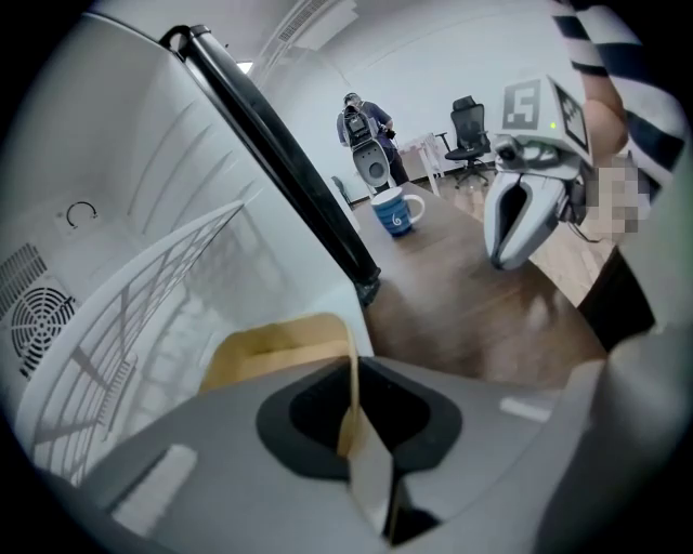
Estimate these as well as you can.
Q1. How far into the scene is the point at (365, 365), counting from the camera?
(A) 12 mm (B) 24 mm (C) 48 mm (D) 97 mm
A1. D

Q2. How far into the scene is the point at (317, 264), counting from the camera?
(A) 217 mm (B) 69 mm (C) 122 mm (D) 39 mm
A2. A

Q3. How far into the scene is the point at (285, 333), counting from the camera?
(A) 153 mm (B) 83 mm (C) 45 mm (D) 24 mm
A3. A

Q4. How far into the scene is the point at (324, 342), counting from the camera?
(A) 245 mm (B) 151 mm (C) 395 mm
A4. B

